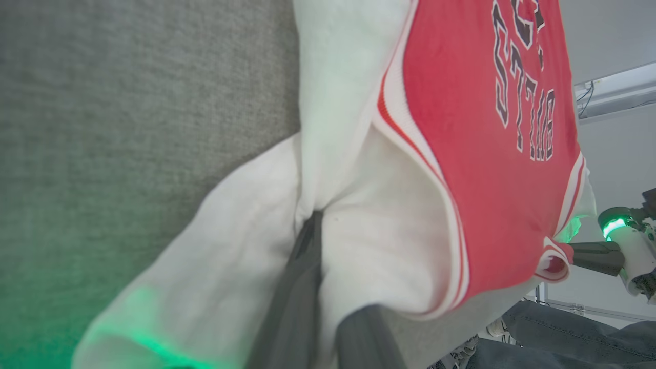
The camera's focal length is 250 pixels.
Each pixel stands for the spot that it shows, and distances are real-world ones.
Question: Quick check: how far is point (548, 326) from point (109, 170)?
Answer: It comes to 1043 millimeters.

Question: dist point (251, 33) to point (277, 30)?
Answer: About 8 millimeters, straight-line.

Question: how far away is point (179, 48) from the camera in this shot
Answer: 62 millimeters, roughly.

